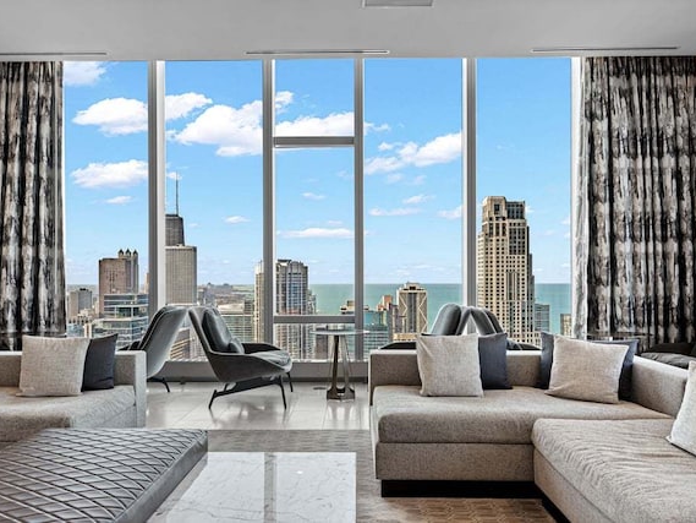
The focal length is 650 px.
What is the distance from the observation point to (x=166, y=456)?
2530 millimetres

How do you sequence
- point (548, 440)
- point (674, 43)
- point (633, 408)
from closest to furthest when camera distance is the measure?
point (548, 440) < point (633, 408) < point (674, 43)

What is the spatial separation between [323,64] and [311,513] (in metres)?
5.34

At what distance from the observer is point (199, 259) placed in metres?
6.76

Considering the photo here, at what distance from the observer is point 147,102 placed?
6.65m

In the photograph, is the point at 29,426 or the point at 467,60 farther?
the point at 467,60

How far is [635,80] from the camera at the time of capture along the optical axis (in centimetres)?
605

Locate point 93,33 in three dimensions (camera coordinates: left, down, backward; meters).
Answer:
(1.96, -1.75, -5.02)

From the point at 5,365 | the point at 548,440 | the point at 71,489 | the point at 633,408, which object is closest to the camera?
the point at 71,489

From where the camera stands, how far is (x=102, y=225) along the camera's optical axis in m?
6.72

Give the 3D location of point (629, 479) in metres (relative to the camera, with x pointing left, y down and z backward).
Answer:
(-1.00, 0.77, -2.31)

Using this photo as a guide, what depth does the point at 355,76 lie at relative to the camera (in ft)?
21.7

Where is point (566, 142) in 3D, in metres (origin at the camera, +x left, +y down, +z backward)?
(-2.23, -1.21, -6.62)

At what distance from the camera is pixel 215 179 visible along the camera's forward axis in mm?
6779

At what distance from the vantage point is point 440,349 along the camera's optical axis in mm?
3990

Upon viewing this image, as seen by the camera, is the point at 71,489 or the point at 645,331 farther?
the point at 645,331

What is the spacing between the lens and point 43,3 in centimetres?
443

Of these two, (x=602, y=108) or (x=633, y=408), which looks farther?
(x=602, y=108)

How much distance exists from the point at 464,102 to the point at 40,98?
4.12 meters

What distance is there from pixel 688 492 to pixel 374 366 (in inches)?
90.6

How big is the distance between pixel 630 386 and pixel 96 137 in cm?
556

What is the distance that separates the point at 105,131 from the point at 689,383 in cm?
587

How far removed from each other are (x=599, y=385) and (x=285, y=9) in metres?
3.21
